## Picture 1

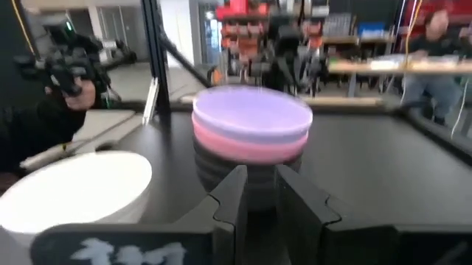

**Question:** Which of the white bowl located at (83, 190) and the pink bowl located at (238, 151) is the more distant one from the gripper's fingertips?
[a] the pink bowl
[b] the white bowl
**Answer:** [b] the white bowl

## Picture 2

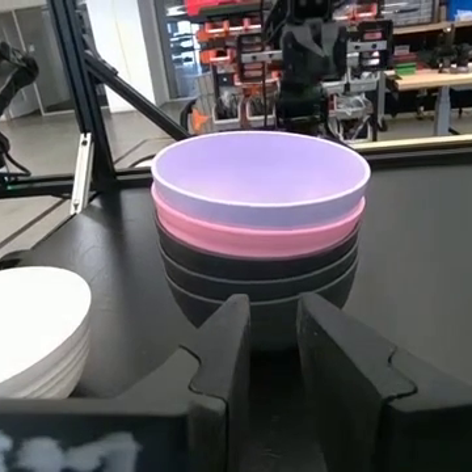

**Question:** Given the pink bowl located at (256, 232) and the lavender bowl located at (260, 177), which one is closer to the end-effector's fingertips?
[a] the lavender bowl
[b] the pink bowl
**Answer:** [b] the pink bowl

